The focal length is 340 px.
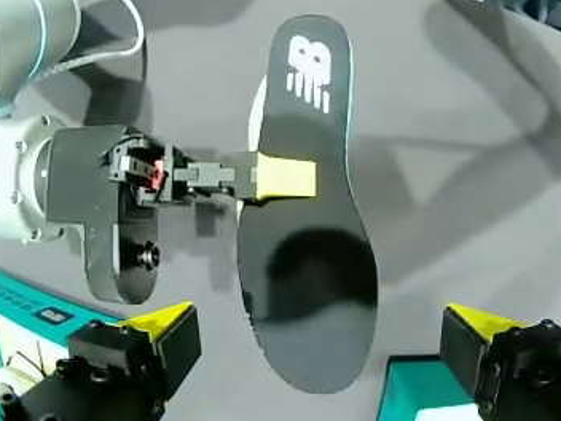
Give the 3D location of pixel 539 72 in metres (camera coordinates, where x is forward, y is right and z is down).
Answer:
(0.431, 0.452, -0.244)

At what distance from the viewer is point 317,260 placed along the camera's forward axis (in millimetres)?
210

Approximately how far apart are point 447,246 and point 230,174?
0.374 meters

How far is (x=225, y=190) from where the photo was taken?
196 mm

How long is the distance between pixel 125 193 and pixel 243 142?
0.288m

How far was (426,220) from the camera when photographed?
0.446m

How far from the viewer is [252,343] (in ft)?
1.514

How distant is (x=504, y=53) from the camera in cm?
43.5

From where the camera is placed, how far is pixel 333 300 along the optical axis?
0.207 m

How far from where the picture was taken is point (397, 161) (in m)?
0.448

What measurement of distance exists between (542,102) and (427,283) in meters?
0.377

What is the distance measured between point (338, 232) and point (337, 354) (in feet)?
0.265

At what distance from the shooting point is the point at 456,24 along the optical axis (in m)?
0.441

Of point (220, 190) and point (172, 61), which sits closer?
point (220, 190)

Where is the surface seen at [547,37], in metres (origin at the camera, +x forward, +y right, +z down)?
(0.428, 0.497, -0.330)

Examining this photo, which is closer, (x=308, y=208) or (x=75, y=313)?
(x=308, y=208)

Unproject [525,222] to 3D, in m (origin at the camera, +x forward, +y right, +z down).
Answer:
(0.435, 0.385, 0.025)

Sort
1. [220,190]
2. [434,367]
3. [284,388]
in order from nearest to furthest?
[220,190] → [434,367] → [284,388]

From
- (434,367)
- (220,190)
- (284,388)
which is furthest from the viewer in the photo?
(284,388)

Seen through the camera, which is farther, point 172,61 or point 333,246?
point 172,61

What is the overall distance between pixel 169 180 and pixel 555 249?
584mm

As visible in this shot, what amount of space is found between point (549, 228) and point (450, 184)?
0.212 meters

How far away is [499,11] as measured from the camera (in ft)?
1.426
